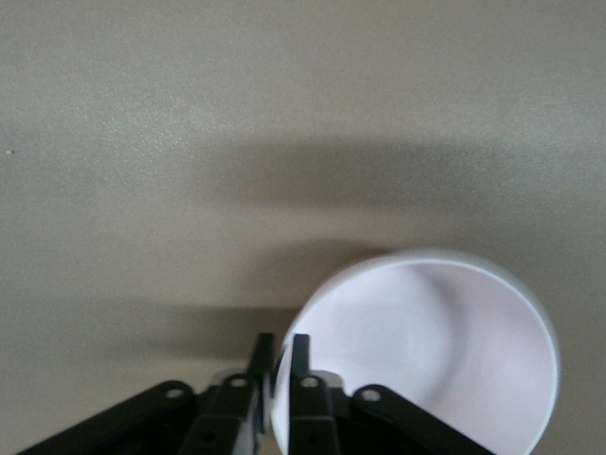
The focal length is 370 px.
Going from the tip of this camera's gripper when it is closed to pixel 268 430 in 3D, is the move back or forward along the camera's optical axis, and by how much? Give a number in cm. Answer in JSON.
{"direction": "forward", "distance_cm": 3.2}

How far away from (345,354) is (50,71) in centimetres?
18.1

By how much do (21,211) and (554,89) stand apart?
10.07 inches

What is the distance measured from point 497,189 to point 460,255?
0.122 ft

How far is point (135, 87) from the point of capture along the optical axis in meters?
0.16

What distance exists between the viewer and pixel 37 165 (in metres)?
0.16

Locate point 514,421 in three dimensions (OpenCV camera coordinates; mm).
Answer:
(87, 79, 152)

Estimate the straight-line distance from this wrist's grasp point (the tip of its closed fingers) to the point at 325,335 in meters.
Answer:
0.03

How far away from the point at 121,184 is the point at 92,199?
15 mm

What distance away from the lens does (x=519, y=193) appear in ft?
0.60

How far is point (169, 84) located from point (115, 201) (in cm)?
5.8

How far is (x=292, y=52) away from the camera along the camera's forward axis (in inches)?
6.38

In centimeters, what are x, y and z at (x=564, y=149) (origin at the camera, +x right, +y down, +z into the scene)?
(12.8, -4.1, 18.0)

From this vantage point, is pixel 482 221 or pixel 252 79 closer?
pixel 252 79

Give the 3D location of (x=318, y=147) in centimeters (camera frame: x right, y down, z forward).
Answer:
(0.6, -3.9, 17.1)

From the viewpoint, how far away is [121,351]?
0.18 metres

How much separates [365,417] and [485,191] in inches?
4.98

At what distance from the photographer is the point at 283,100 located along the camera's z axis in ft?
0.54

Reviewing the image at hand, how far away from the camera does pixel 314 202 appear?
6.90 inches

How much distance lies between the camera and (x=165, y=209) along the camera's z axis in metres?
0.17

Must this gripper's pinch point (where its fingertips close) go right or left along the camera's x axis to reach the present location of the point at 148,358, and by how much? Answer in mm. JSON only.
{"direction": "left", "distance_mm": 69}

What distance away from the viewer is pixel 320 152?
0.17 metres

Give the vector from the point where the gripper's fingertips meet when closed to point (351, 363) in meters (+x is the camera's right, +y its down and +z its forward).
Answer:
(0.032, 0.001, 0.011)
